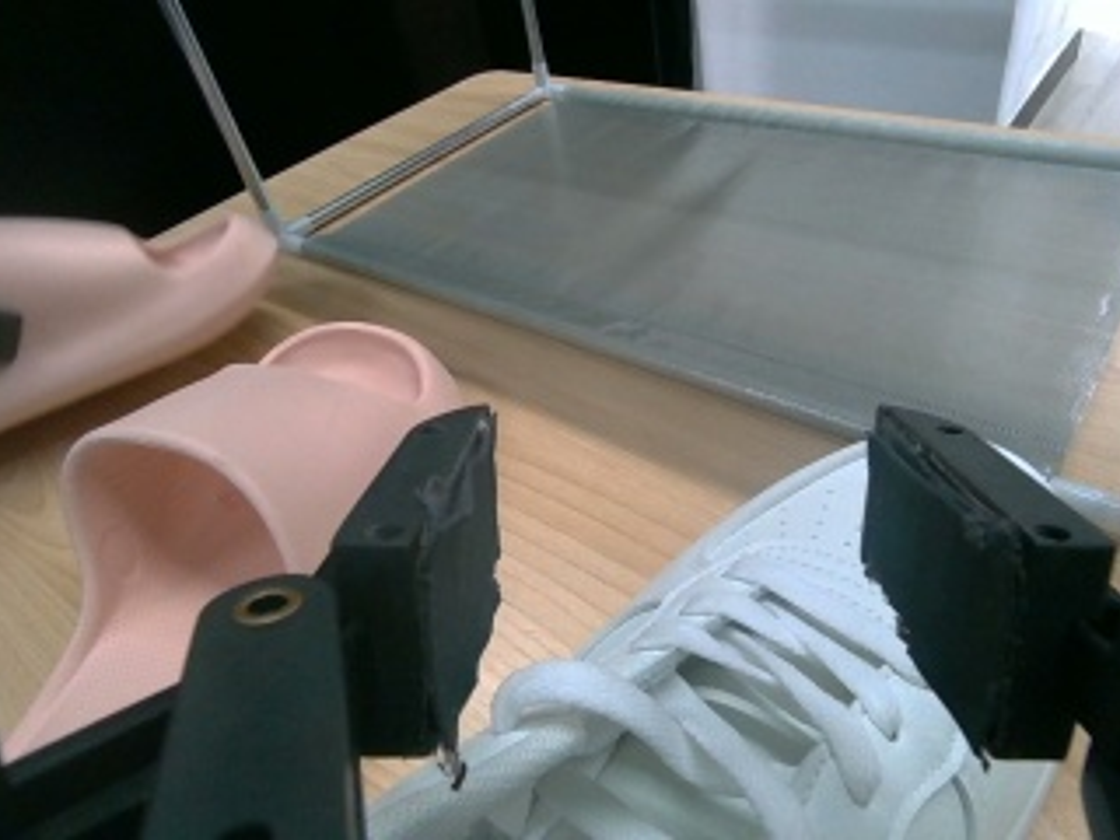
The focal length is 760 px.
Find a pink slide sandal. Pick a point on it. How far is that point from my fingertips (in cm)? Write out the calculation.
Where the fingertips would meet: pixel (677, 463), depth ≈ 11.2 cm
Pink slide sandal: pixel (120, 302), depth ≈ 34.9 cm
Ahead = object depth - fingertip depth = 34.9 - 11.2 = 23.7 cm
Right of the fingertips ≈ -23.8 cm
Down from the fingertips ≈ -6.0 cm
Straight-line distance = sqrt(ahead^2 + right^2 + down^2) = sqrt(23.7^2 + (-23.8)^2 + (-6.0)^2) = 34.1 cm
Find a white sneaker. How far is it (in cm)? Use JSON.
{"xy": [610, 764], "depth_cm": 14.6}
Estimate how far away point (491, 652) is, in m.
0.244
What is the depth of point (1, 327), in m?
0.316
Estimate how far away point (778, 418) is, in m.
0.304
